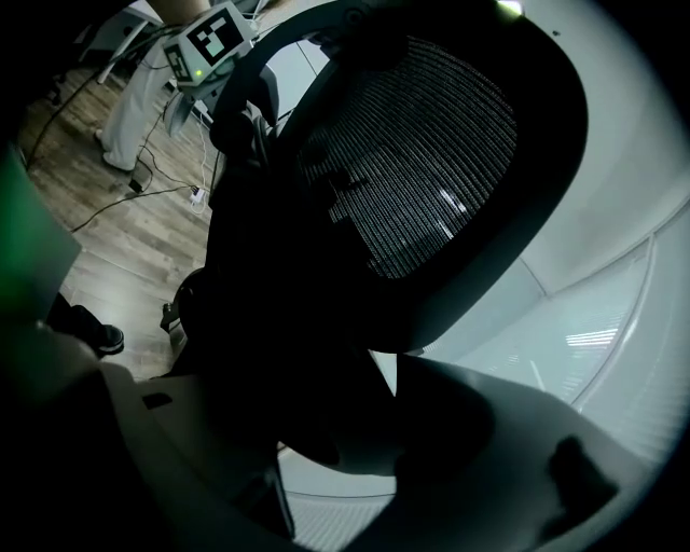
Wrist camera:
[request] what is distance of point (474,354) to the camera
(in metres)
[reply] About 1.072 m.
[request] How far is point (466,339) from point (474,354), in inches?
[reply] The distance is about 7.0 in.
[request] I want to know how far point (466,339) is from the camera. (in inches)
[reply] Its depth is about 48.5 in.
